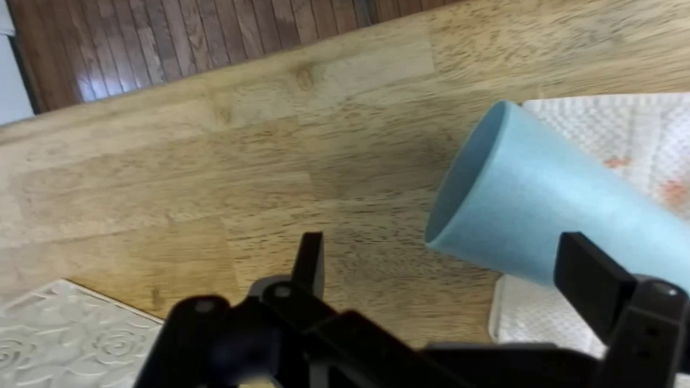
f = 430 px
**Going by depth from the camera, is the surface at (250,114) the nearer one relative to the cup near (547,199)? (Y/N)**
N.

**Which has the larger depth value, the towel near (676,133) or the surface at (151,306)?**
The surface at (151,306).

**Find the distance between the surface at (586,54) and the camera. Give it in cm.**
Approximately 24.4 cm.

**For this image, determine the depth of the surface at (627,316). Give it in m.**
Approximately 0.095 m.

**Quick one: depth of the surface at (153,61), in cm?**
Approximately 148.1 cm.

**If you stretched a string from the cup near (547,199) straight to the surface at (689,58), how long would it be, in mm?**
Approximately 129 mm.

